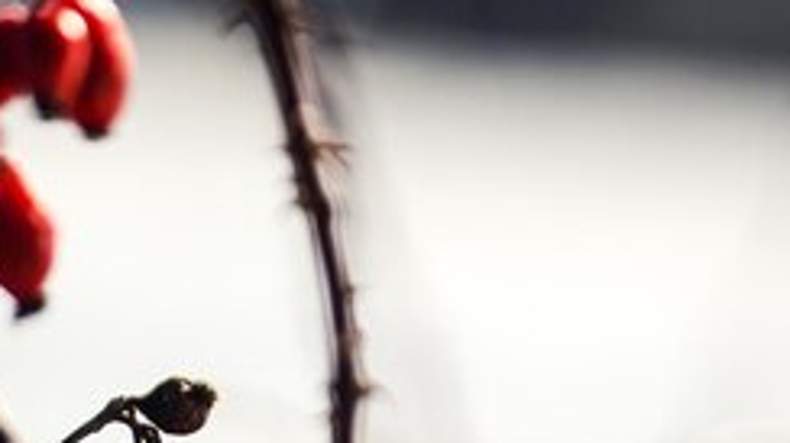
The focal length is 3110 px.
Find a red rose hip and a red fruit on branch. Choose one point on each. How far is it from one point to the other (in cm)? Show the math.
Red rose hip: pixel (14, 237), depth ≈ 38.2 cm
Red fruit on branch: pixel (101, 59), depth ≈ 39.0 cm
Difference across the image ≈ 2.3 cm
Depth difference = 39.0 - 38.2 = 0.8 cm
Total distance = √(difference across the image² + depth difference²) = √(2.3² + 0.8²) = 2.4 cm
